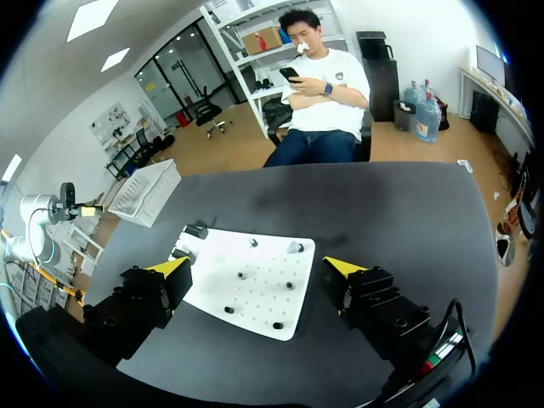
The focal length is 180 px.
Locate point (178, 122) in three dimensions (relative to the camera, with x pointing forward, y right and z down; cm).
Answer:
(440.5, -238.6, -214.1)

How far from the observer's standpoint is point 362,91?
0.71m

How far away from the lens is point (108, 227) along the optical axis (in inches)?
95.54

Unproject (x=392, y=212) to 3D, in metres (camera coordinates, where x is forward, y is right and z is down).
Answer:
(0.243, 0.217, 0.023)

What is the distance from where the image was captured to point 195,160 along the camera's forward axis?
2.49 meters

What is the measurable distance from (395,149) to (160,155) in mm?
4271

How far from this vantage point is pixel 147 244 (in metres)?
0.43

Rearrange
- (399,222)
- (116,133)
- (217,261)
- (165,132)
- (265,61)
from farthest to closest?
(165,132) → (116,133) → (265,61) → (217,261) → (399,222)

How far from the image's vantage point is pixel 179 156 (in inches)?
114.15

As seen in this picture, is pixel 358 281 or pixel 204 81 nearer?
pixel 358 281

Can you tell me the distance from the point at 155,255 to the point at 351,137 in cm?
92.0

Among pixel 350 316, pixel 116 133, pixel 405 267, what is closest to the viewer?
pixel 350 316

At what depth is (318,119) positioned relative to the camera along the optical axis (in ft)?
2.70

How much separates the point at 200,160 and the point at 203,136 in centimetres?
90.4

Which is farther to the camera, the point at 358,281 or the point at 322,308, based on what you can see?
the point at 322,308

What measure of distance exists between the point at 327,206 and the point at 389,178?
141 mm

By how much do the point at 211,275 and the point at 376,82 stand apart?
2.04 m

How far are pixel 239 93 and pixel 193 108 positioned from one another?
4.519 feet

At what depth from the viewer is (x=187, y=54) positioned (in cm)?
281.3

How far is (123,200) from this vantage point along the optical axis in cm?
62.4

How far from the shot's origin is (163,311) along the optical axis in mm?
62

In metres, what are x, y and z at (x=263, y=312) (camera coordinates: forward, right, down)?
(0.218, 0.003, 0.162)
